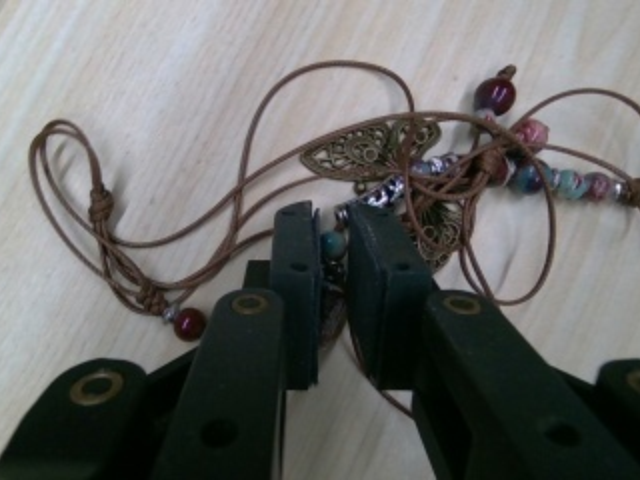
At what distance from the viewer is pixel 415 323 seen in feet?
0.26

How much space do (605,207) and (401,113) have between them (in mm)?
62

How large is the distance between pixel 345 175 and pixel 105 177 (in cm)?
6.1

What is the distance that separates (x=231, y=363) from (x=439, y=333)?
32mm

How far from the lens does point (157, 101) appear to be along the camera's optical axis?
0.11m

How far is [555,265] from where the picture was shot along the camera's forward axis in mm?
118

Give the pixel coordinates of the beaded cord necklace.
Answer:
(379, 159)

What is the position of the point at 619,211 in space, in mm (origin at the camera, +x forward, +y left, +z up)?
(121, -82, 8)

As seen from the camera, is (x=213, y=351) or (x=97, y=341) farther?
(x=97, y=341)

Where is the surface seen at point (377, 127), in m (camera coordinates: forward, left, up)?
(0.113, -0.015, 0.029)

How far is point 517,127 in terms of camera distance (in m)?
0.12

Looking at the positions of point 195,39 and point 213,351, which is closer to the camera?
point 213,351

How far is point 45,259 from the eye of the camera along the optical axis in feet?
0.34

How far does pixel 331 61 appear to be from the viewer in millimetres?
114

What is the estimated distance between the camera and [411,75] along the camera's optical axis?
0.12 m

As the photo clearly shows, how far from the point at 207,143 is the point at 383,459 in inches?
3.58

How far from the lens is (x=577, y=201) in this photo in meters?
0.12

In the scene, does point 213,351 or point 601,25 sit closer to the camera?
point 213,351
